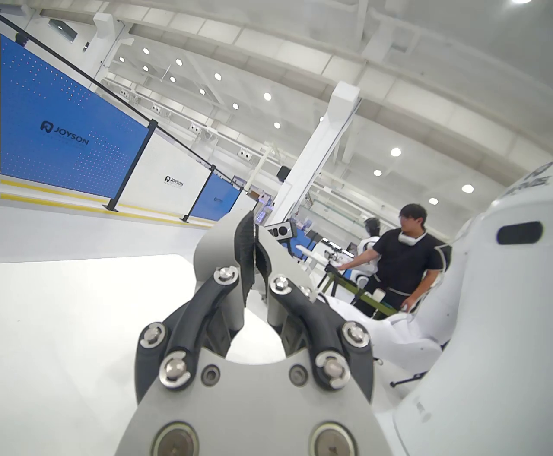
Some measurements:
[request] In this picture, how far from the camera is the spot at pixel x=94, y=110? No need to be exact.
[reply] 172cm
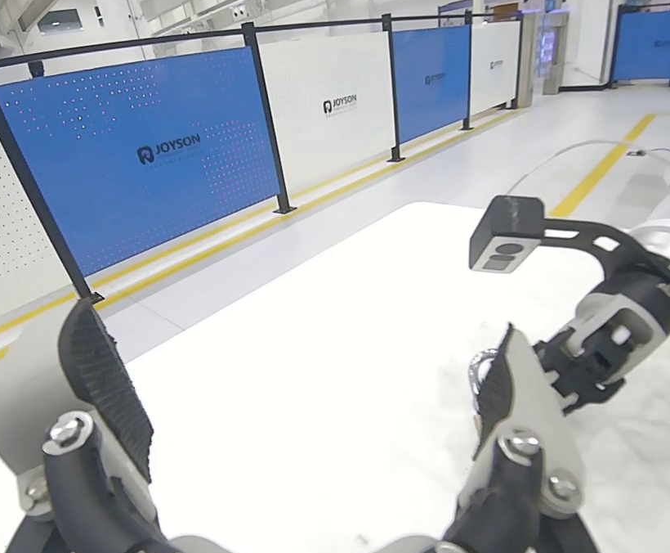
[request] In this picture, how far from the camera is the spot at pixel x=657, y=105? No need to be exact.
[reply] 439cm
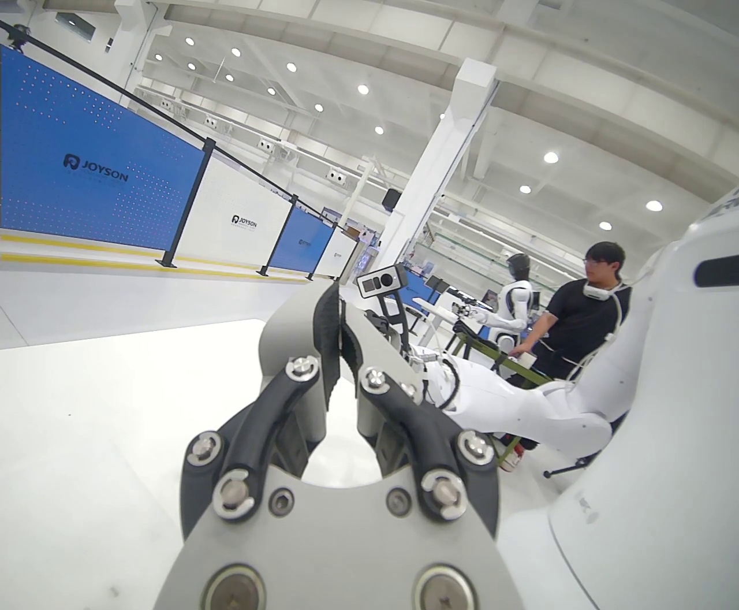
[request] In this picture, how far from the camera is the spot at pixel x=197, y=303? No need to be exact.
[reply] 210cm
